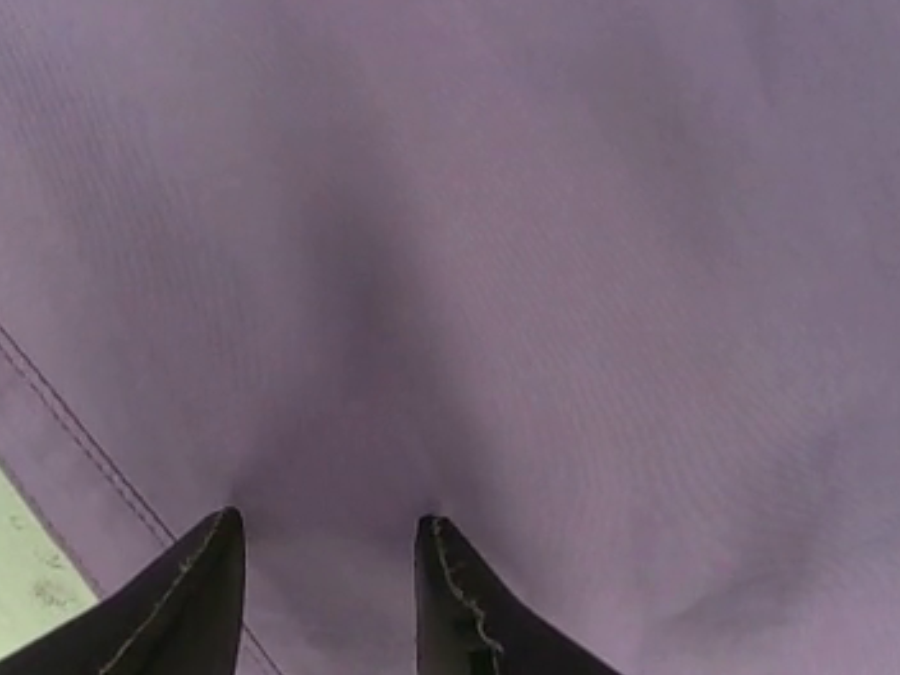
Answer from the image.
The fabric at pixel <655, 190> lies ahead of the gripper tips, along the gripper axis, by 18 mm.
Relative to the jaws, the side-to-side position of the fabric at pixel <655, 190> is 41 mm right.
